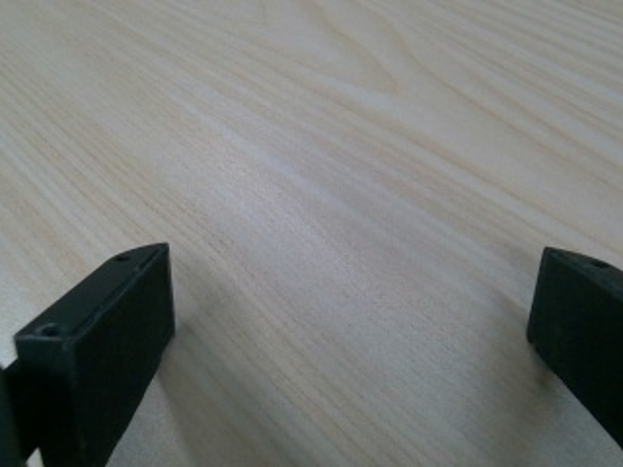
Prompt: Camera-to-spot at (x=460, y=32) range? In inches, please. Number only.
Response: 6.0

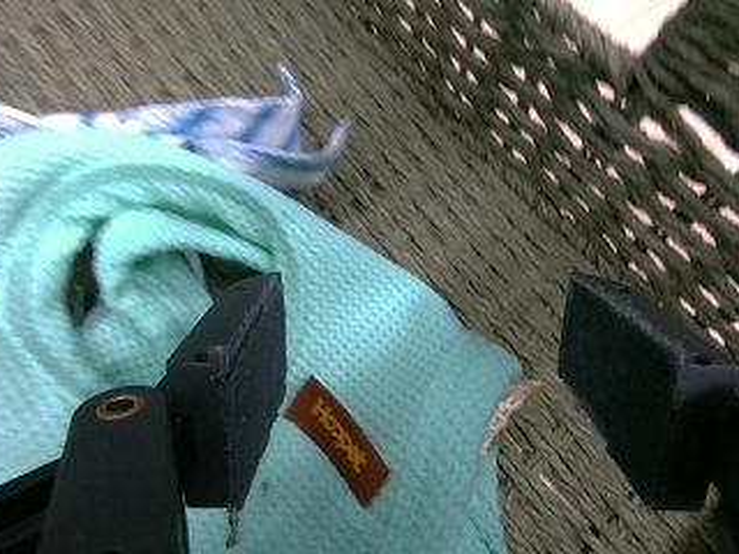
Prompt: Camera-to-spot at (x=45, y=308) range? In inches, please. Number only.
Response: 4.8

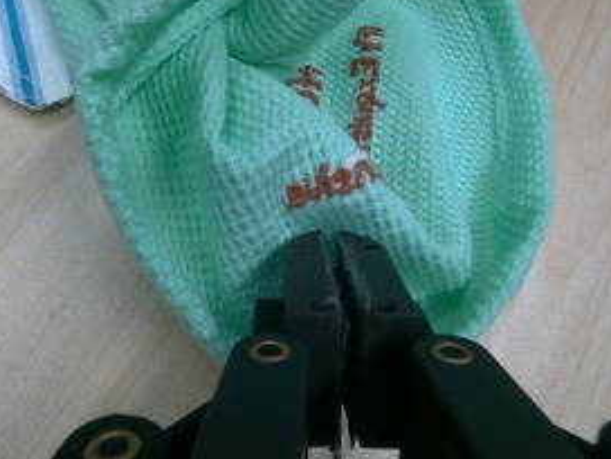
Prompt: Camera-to-spot at (x=526, y=1) range? In inches, please. Number only.
Response: 6.5

